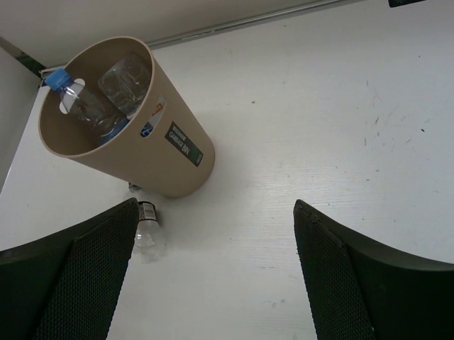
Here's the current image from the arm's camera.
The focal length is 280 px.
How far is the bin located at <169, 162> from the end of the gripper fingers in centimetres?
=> Roughly 30 cm.
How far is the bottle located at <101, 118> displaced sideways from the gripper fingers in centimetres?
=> It's 19 cm to the left.
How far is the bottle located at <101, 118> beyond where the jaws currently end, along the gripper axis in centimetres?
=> The bottle located at <101, 118> is 26 cm ahead.
